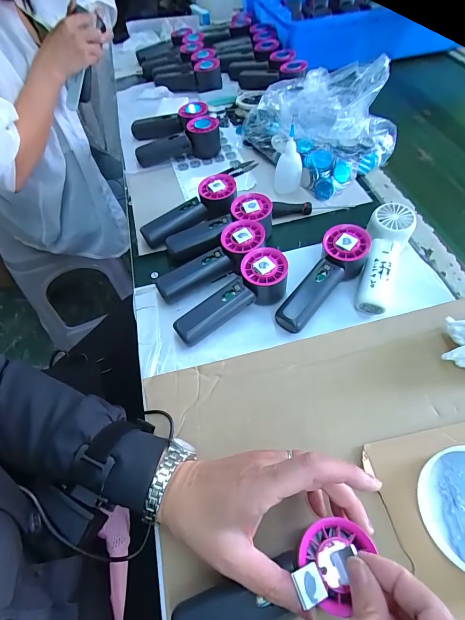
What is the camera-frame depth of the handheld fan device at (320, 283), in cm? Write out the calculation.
Opposite edges: (359, 226), (291, 333)
Actual size across the view ≈ 16.0 cm
Apparent size = √((359 − 291)² + (333 − 226)²) = 127 px
Focal length ≈ 330 px
Distance from the camera = focal length × actual size / apparent size = 330 × 16.0 / 127 = 41.6 cm
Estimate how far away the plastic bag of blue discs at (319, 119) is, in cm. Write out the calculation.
Opposite edges: (242, 131), (397, 131)
Actual size across the view ≈ 27.0 cm
Apparent size = 397 − 242 = 155 px
Distance from the camera = focal length × actual size / apparent size = 330 × 27.0 / 155 = 57.5 cm
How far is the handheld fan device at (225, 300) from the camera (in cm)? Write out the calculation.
Opposite edges: (187, 346), (284, 256)
Actual size across the view ≈ 16.4 cm
Apparent size = √((284 − 187)² + (346 − 256)²) = 132 px
Distance from the camera = focal length × actual size / apparent size = 330 × 16.4 / 132 = 41.0 cm
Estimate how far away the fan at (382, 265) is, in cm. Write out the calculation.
Opposite edges: (399, 203), (361, 311)
Actual size across the view ≈ 14.8 cm
Apparent size = √((399 − 361)² + (311 − 203)²) = 114 px
Distance from the camera = focal length × actual size / apparent size = 330 × 14.8 / 114 = 42.8 cm
